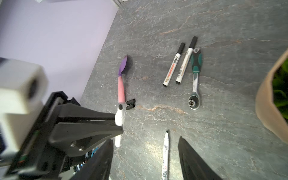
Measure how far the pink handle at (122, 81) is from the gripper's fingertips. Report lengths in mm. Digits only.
336
